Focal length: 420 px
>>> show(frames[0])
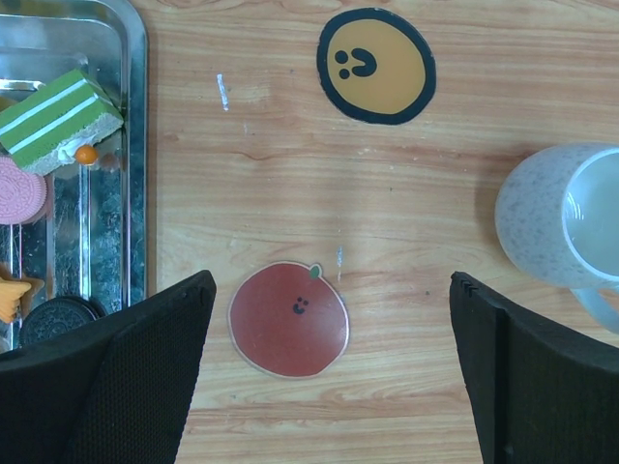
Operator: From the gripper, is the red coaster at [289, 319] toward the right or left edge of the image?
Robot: Left
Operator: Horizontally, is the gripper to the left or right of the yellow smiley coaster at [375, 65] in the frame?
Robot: Left
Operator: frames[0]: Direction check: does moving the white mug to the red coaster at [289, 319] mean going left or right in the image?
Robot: Left
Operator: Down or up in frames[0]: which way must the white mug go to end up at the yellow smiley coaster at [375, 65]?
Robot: Up
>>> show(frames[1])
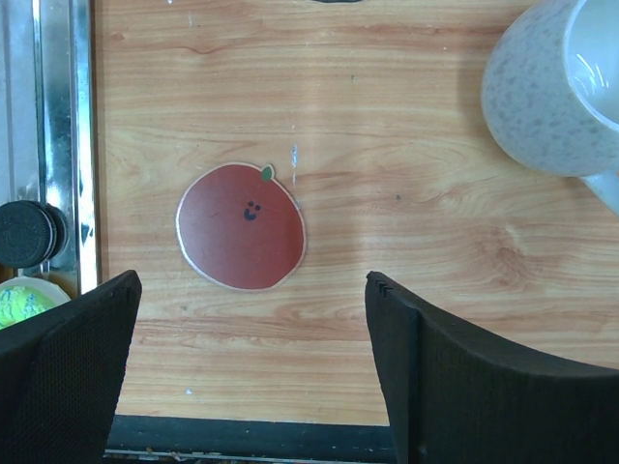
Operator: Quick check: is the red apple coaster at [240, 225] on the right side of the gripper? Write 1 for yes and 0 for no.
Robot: 0
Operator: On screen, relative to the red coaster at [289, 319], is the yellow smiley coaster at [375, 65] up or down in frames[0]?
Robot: Up
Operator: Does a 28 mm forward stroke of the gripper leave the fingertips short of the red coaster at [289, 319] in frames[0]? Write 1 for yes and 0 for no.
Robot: 1
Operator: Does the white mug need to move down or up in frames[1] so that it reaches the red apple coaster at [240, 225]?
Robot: Down
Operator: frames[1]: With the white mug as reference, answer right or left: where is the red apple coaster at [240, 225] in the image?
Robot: Left
